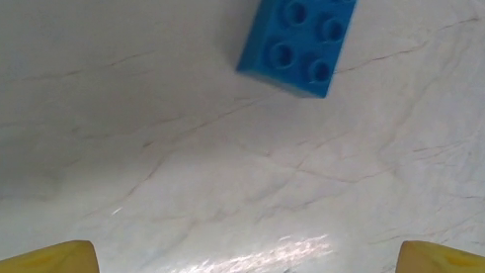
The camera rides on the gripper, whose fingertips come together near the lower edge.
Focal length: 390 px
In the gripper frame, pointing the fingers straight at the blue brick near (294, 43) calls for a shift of 1.8 centimeters right and 3.4 centimeters up.
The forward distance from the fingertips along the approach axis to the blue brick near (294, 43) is 7.0 centimeters.
